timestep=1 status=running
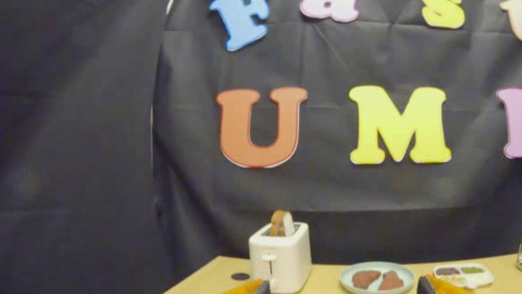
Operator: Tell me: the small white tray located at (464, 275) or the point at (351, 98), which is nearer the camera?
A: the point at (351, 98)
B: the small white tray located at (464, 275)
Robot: B
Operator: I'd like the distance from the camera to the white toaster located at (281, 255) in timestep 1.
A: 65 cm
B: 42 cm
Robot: A
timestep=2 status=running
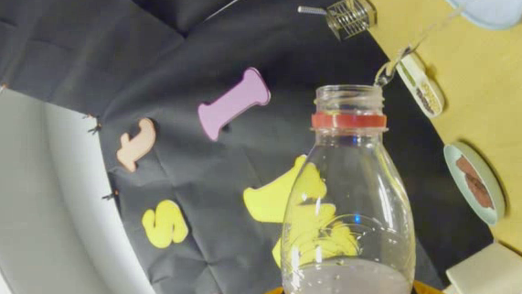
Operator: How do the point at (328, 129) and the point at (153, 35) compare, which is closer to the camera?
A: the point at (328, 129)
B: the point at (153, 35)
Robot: A
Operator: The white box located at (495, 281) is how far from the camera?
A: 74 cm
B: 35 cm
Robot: B
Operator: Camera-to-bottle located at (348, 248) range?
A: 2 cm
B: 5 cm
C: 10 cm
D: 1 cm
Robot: C
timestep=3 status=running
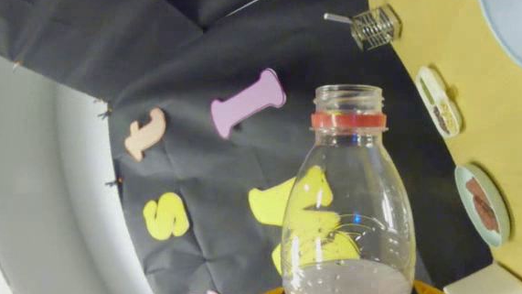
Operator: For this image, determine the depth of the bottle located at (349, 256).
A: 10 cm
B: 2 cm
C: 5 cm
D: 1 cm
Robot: A
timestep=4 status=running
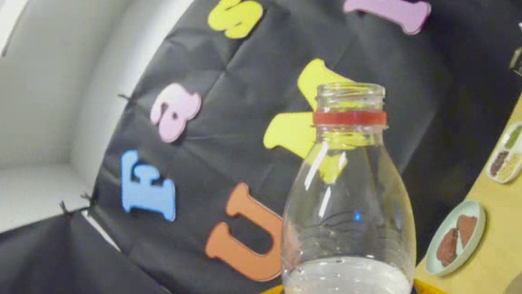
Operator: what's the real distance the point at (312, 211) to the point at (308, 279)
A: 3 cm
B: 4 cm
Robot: A
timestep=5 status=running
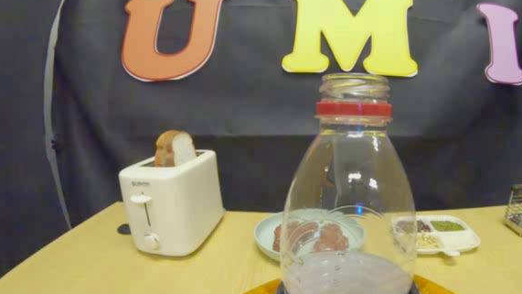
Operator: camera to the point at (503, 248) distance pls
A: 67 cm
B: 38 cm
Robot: B
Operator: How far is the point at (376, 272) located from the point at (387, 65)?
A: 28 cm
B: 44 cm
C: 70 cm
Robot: C
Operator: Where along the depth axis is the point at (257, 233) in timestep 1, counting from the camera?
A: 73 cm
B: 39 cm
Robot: A
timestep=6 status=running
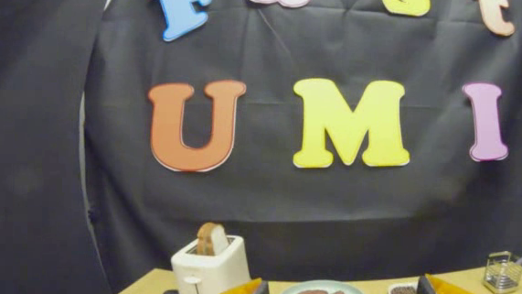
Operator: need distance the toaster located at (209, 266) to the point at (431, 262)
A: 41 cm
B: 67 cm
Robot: B
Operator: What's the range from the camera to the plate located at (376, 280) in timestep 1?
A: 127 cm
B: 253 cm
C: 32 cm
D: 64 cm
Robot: D
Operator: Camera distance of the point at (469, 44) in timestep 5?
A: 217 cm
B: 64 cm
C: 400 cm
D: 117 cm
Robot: B
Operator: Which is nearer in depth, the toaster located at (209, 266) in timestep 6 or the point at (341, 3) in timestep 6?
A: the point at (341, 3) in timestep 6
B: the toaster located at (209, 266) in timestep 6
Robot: B
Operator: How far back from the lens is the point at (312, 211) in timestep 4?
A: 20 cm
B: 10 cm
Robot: B
